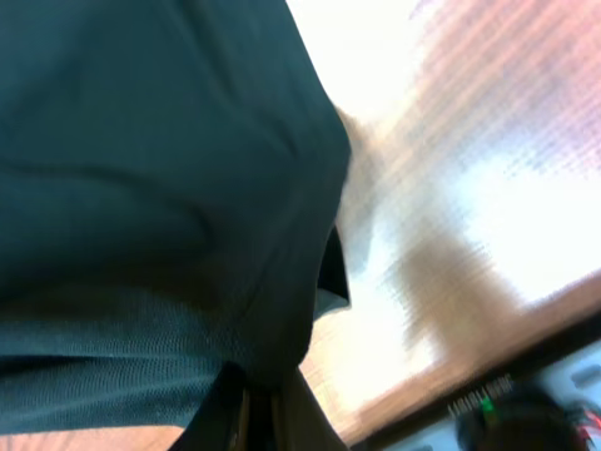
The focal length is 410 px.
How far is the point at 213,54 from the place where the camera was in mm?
234

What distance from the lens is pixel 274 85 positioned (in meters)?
0.238

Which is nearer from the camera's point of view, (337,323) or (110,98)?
(110,98)

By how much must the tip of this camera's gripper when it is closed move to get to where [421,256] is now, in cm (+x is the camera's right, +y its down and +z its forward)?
(8.2, -1.6, 16.0)

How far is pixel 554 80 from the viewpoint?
0.686 feet

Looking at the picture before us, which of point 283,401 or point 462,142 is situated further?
point 462,142

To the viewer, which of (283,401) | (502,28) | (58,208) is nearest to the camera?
(283,401)

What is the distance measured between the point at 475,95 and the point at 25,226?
12.08 inches

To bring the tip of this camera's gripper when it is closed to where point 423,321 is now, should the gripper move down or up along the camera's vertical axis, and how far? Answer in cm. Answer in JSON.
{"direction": "down", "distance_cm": 2.8}

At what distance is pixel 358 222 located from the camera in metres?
0.252

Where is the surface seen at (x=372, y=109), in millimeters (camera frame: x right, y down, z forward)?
(38, -63, 225)

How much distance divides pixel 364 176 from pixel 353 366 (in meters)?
0.140

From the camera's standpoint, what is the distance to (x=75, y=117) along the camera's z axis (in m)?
0.255

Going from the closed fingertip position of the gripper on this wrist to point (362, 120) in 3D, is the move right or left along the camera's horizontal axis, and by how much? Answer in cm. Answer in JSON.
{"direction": "right", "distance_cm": 4.3}

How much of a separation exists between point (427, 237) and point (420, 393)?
10.2cm

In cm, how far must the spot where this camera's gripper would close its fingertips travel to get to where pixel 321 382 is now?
22.7

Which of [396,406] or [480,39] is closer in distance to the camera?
[480,39]

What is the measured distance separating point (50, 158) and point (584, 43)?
31.4 cm

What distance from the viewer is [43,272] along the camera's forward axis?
0.940 feet

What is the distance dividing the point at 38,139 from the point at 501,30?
0.936ft

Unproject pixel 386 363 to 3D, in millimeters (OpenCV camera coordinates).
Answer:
(59, 96, 290)

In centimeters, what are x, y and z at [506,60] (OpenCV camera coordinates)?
(10.0, -8.1, 20.8)

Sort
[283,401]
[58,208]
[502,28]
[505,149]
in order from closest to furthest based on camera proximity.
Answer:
[283,401] < [502,28] < [505,149] < [58,208]

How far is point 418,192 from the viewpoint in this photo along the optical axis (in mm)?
240

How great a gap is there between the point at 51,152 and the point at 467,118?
0.860 ft

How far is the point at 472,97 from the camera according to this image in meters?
0.217

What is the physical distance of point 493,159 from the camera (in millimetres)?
227
